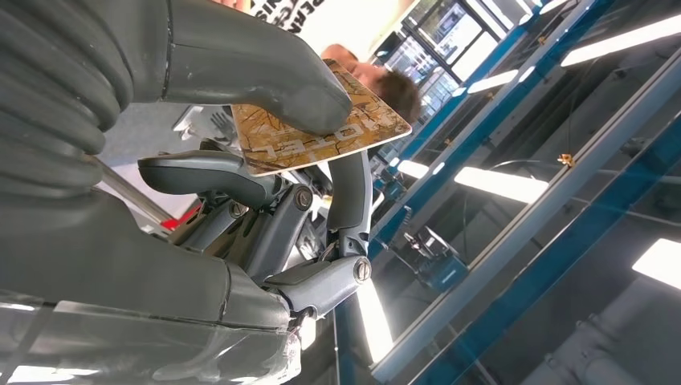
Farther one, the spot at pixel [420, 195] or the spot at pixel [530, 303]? The spot at pixel [420, 195].
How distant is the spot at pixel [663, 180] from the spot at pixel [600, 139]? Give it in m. 0.42 metres.
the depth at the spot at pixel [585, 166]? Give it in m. 2.28 metres.
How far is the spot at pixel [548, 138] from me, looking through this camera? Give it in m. 3.41 metres.
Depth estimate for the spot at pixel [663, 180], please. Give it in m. 1.99 metres.
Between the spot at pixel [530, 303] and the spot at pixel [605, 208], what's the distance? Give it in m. 0.71 metres.
